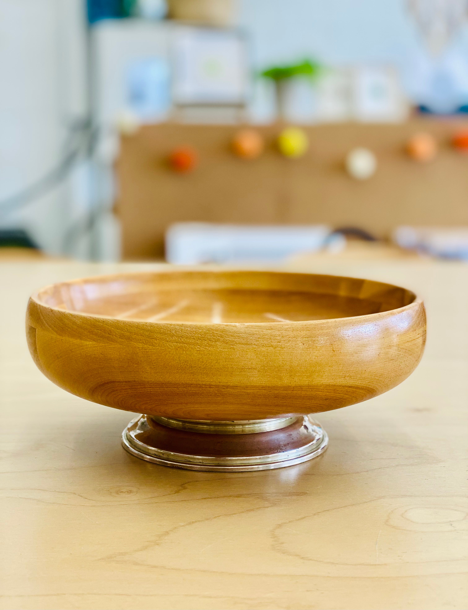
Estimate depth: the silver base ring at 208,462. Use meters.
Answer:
Roughly 0.649 m.
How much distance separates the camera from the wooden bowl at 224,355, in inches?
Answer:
Roughly 23.1 in.
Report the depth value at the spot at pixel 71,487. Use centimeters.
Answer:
Roughly 62.6 cm.
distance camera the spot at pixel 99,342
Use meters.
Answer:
Roughly 0.604 m.
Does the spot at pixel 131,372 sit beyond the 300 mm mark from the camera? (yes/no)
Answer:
Yes.
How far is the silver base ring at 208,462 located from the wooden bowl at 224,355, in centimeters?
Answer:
Roughly 9.5 cm.
